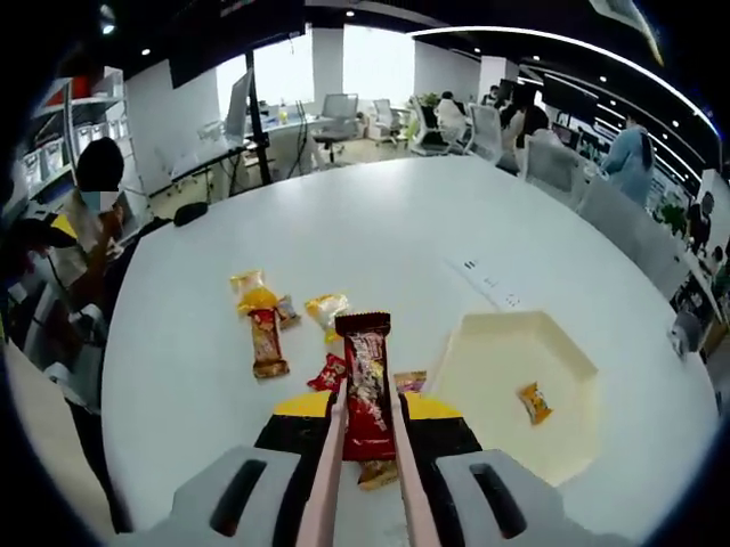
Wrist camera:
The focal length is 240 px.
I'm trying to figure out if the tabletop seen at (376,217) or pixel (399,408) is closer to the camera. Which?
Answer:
pixel (399,408)
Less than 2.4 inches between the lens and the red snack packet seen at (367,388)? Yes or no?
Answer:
no
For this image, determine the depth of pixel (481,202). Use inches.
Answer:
19.8 inches
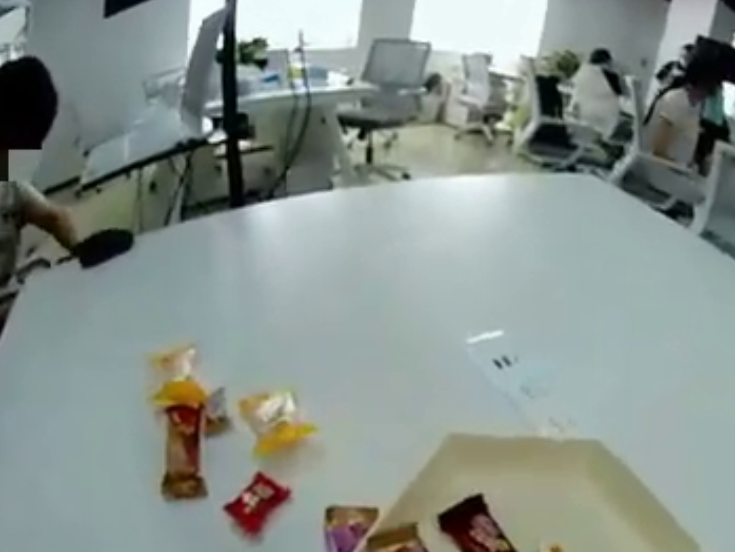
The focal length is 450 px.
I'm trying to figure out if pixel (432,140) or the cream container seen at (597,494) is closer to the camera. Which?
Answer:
the cream container seen at (597,494)
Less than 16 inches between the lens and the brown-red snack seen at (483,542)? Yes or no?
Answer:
yes
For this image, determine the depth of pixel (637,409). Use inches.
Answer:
13.0 inches
